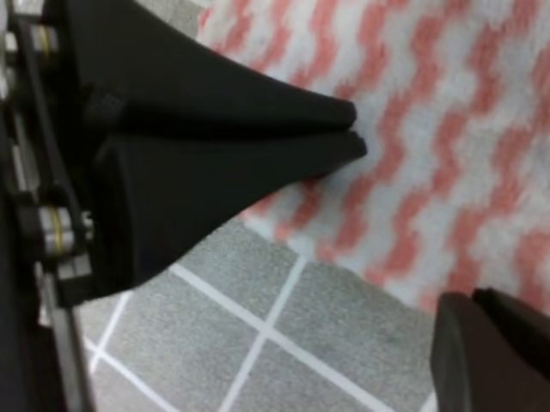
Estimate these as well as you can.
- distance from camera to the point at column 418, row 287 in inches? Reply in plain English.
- Somewhere near 5.3 inches.
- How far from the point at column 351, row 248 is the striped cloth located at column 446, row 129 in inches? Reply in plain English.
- That's roughly 1.5 inches.
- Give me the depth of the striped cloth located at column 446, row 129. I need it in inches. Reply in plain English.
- I'd say 5.2 inches.
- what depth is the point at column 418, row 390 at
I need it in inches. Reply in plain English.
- The point at column 418, row 390 sits about 5.4 inches away.
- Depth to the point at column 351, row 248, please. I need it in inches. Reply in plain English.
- Roughly 5.6 inches from the viewpoint.
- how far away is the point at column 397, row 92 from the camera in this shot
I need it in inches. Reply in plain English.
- Close to 5.4 inches.
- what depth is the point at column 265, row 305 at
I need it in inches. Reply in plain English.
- It's 6.0 inches away.
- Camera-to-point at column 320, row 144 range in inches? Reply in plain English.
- It's about 4.9 inches away.
